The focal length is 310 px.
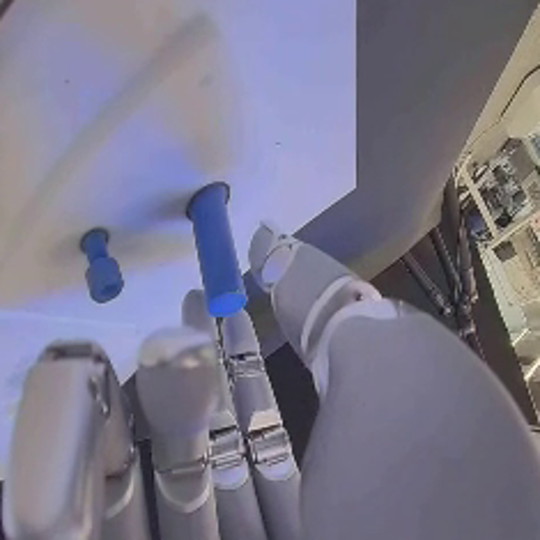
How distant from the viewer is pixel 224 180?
14.8 cm

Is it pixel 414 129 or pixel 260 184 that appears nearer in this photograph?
pixel 260 184

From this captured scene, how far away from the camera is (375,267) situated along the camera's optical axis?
0.563 m

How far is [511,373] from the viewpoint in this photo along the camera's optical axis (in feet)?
3.279

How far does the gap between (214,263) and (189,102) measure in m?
0.049

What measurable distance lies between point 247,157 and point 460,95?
6.87 inches

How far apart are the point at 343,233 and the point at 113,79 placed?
0.851 ft

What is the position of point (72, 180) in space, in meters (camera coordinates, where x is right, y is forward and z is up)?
(-0.066, 0.095, 0.027)

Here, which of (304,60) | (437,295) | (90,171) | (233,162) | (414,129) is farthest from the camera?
(437,295)

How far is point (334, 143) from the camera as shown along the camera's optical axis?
178 mm

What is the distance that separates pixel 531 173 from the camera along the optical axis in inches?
92.61

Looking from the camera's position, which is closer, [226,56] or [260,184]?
[226,56]

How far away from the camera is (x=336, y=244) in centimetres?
32.6

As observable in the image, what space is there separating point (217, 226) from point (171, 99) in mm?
45

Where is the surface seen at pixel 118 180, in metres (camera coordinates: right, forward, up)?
(-0.055, 0.108, 0.028)

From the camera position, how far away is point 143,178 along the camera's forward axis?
115 millimetres

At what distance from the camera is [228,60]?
0.334 feet

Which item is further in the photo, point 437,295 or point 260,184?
point 437,295

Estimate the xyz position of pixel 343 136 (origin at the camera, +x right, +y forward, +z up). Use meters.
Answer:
(0.041, 0.177, 0.064)

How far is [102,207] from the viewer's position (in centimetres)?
11.1

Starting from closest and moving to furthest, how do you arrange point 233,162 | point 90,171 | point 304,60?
point 90,171, point 304,60, point 233,162

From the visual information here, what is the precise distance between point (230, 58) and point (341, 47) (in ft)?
0.160

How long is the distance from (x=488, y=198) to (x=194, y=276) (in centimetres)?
325.9
